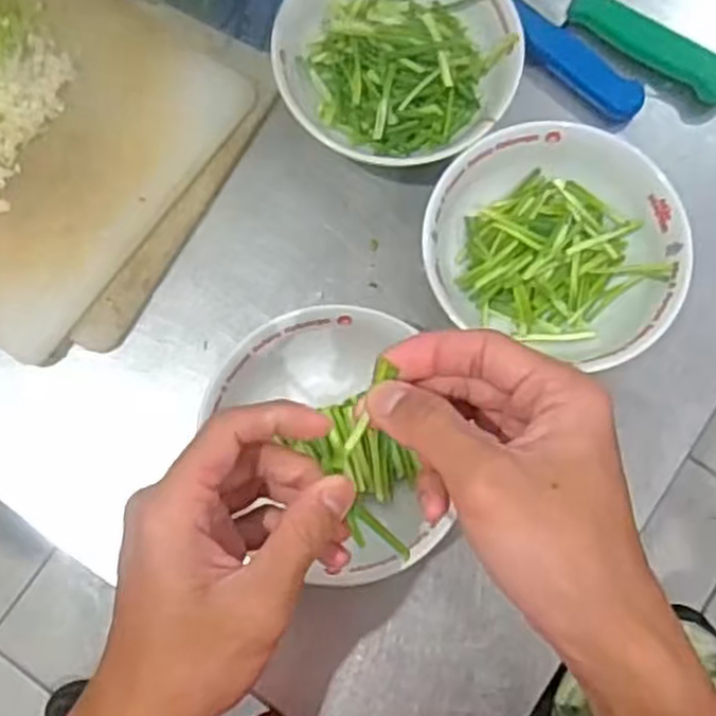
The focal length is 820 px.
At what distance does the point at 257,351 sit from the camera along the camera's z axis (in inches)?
18.31

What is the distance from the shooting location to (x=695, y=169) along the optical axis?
0.556 metres

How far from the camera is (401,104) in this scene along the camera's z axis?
1.686ft

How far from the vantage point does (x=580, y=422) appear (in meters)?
0.295

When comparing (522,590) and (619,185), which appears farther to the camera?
(619,185)

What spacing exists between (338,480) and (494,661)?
0.713ft

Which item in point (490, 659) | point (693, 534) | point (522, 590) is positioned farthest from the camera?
point (693, 534)

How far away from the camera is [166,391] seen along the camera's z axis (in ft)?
1.658

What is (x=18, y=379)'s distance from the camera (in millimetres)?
494

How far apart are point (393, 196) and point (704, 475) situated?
1.053 meters

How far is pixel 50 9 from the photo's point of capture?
52.8 cm

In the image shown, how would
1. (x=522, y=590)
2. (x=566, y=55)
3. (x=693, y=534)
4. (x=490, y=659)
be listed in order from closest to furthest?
1. (x=522, y=590)
2. (x=490, y=659)
3. (x=566, y=55)
4. (x=693, y=534)

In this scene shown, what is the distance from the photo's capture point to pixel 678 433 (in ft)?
1.707

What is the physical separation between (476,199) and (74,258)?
25.2cm

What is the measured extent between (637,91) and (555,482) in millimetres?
359

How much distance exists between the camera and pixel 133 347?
1.665ft

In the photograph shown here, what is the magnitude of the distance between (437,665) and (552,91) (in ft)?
1.223

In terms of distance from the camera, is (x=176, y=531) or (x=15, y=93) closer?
(x=176, y=531)

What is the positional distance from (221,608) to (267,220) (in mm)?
294

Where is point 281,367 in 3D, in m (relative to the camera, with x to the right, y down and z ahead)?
(-0.046, 0.005, 0.486)

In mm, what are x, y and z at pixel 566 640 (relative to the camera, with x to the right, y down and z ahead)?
(70, 96, 285)

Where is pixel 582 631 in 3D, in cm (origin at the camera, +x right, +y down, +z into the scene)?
(7.5, 9.2, 28.1)

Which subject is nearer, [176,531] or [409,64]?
[176,531]
